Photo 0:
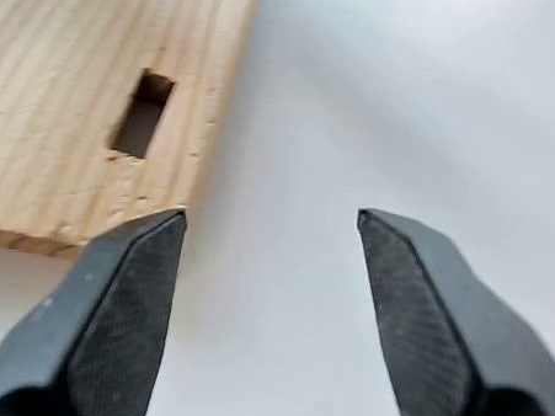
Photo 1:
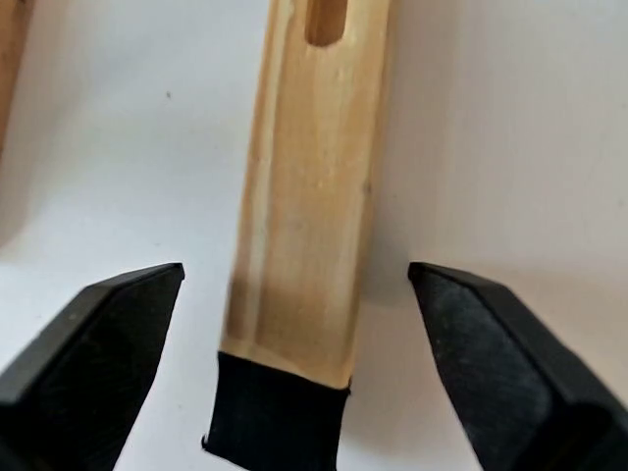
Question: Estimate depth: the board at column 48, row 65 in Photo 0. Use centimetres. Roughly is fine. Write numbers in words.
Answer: thirteen centimetres

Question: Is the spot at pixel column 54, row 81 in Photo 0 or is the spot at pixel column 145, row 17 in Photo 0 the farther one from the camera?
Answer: the spot at pixel column 145, row 17 in Photo 0

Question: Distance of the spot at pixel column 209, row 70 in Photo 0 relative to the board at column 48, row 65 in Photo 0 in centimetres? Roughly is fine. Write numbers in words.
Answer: six centimetres

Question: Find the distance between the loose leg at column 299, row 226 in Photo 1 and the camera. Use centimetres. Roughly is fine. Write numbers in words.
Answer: nine centimetres

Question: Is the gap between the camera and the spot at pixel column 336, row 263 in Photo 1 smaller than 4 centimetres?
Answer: no

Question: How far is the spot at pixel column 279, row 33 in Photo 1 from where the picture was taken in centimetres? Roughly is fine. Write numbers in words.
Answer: nine centimetres

